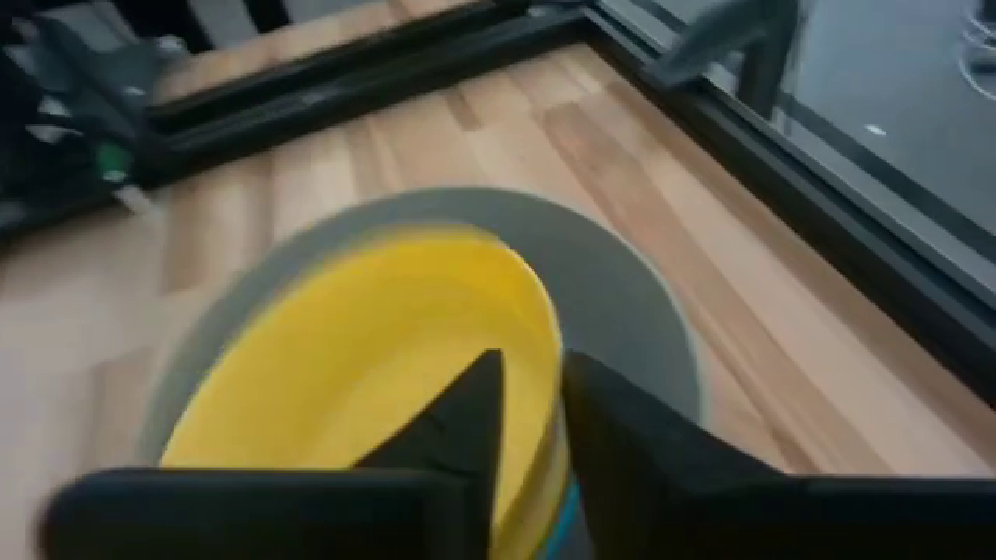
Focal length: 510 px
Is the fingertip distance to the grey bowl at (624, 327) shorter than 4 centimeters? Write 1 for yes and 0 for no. 0
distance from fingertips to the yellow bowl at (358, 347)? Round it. about 6 centimeters
